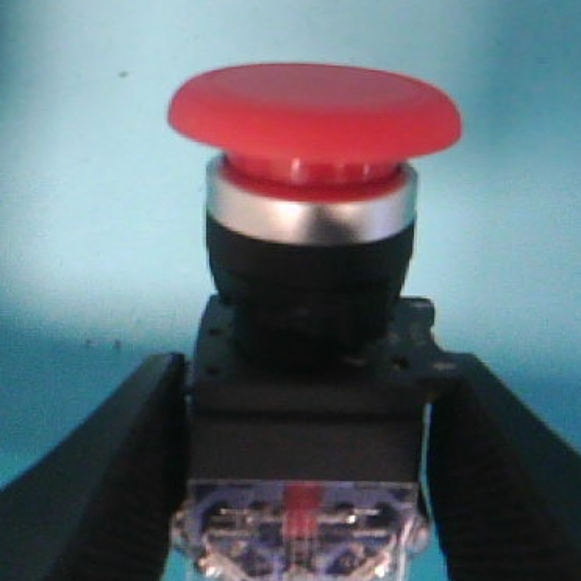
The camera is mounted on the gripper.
**Question:** Estimate the actual length of the red cap at pixel (x=292, y=124).
(A) 5.7 centimeters
(B) 2.3 centimeters
(C) 3.7 centimeters
**Answer:** C

**Question:** I'd like the distance from the camera to the red cap at pixel (x=292, y=124).
(A) 5.0 centimeters
(B) 9.0 centimeters
**Answer:** B

